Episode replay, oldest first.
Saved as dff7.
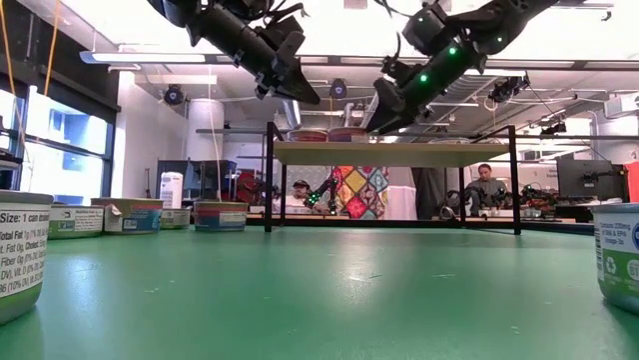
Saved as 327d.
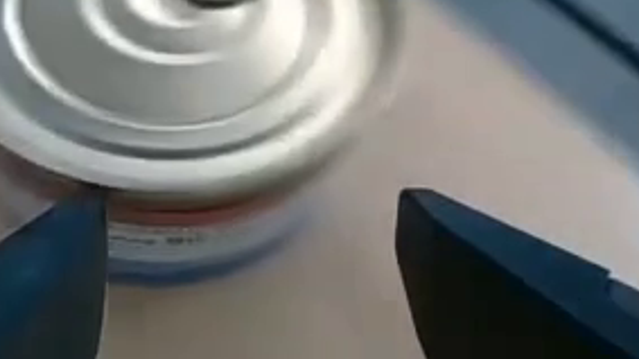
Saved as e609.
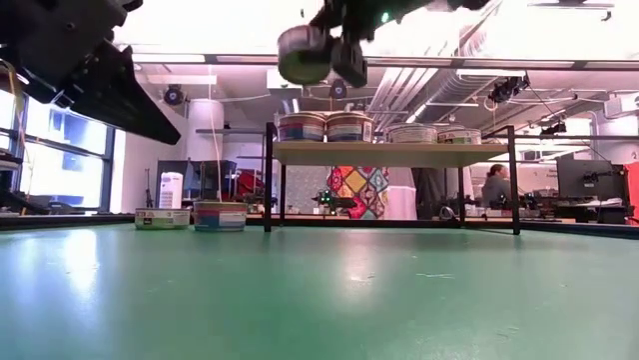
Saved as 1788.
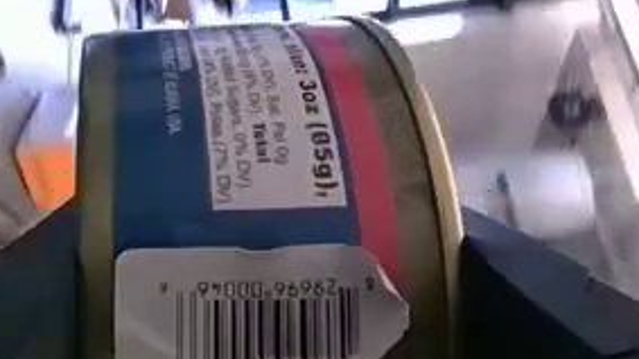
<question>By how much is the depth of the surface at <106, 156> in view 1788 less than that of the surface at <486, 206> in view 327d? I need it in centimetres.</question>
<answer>8.2</answer>
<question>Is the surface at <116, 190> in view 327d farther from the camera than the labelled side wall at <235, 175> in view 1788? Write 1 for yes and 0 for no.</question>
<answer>1</answer>
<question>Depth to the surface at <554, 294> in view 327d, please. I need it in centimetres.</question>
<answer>7.7</answer>
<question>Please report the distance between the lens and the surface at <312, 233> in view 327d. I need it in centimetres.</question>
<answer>15.6</answer>
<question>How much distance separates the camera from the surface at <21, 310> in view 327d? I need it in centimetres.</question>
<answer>6.7</answer>
